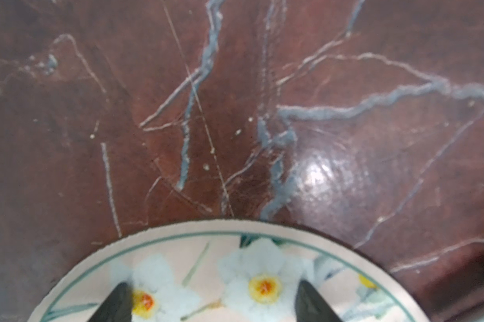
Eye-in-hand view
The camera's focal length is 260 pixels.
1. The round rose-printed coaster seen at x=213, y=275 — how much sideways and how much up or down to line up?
0.1 centimeters right, 0.6 centimeters up
